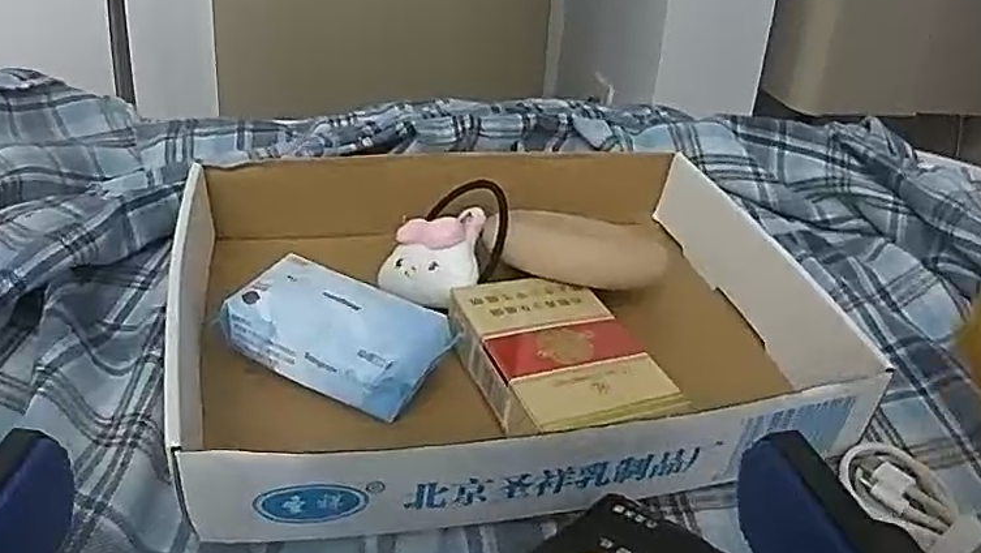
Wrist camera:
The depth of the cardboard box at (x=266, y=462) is 7.8 inches.
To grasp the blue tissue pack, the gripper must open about 1.7 inches.
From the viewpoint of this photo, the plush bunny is 12.6 inches away.
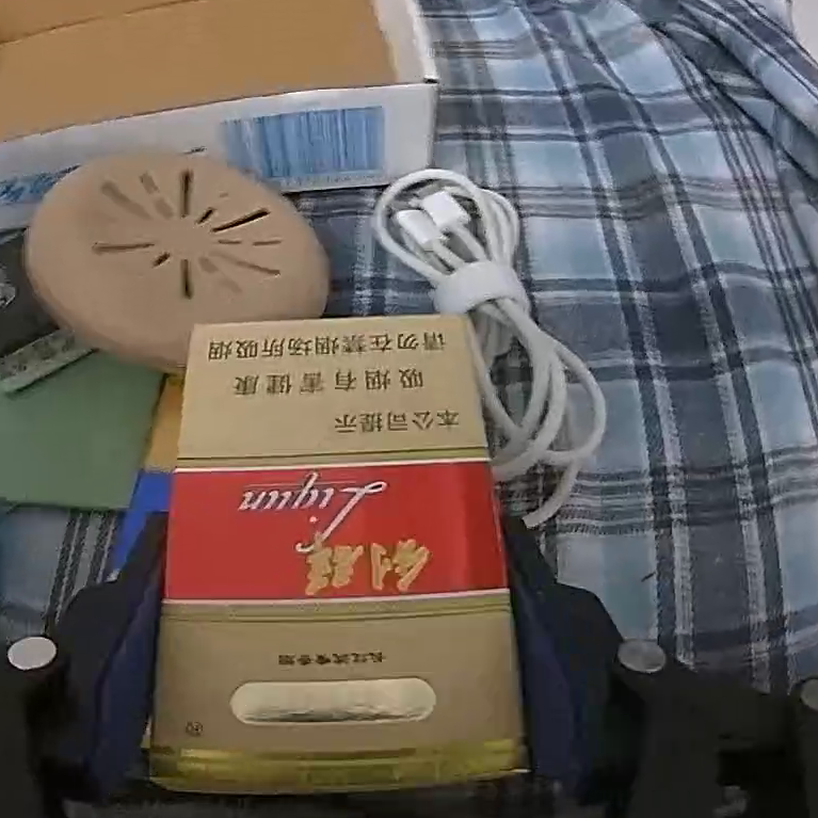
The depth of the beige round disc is 6.3 inches.
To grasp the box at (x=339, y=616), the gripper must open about 2.1 inches.
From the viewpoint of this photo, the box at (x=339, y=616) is 3.6 inches away.
